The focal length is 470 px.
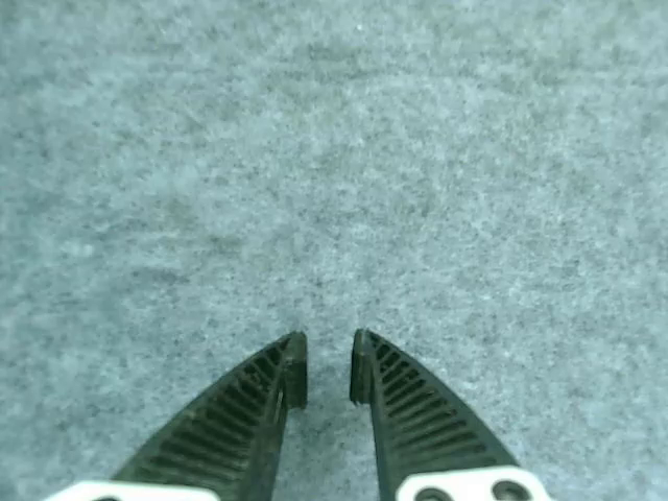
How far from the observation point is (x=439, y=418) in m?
0.090

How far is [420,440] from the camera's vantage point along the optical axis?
86 mm

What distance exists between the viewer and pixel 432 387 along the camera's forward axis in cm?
9.9

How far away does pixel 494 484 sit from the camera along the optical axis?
0.073m
